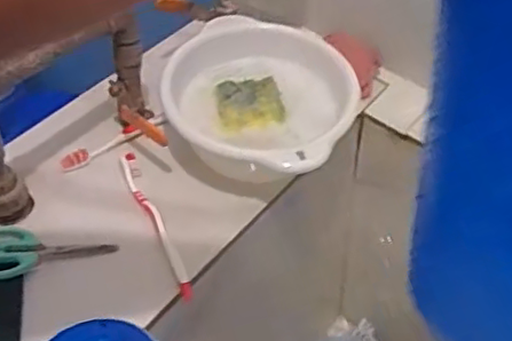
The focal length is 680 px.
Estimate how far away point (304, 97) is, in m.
0.69
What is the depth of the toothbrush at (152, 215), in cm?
65.8
